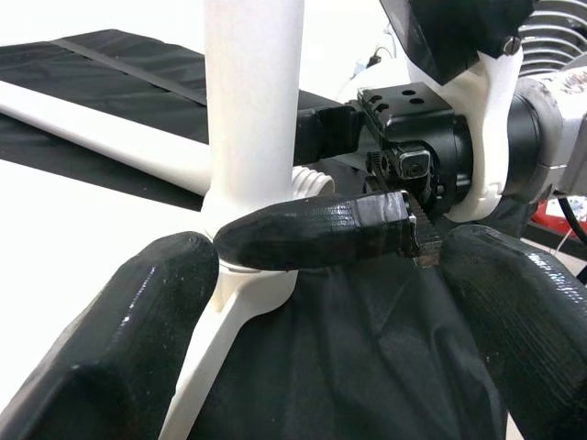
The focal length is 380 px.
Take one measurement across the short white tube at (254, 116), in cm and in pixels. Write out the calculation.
Physical size: about 3.4 cm
Edge pixels: (208, 116), (295, 117)
Size in the image = sqrt((295 - 208)^2 + (117 - 116)^2) = 87 px
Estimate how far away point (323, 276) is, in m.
0.21
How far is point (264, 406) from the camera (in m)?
0.15
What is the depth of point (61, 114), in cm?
27.2
